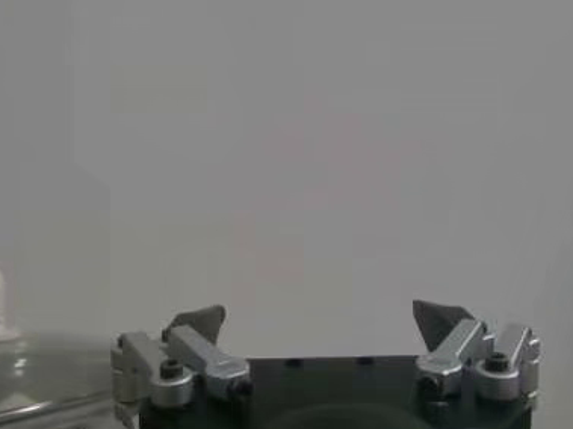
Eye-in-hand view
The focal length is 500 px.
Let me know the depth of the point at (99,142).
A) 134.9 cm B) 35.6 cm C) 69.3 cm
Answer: C) 69.3 cm
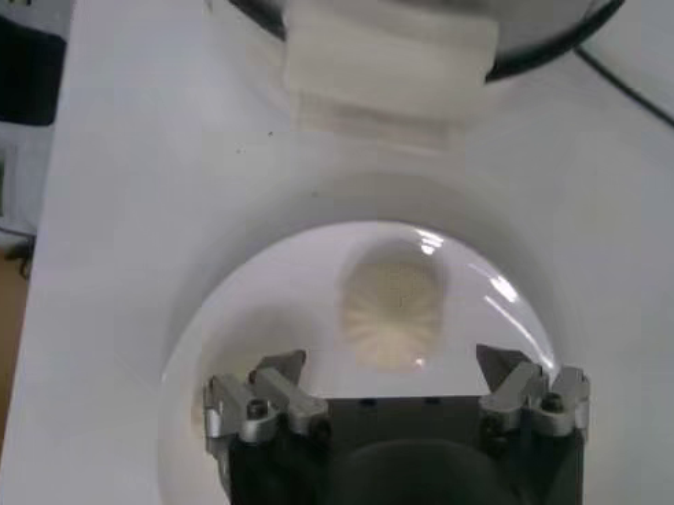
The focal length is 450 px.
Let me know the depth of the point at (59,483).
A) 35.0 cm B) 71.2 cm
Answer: A) 35.0 cm
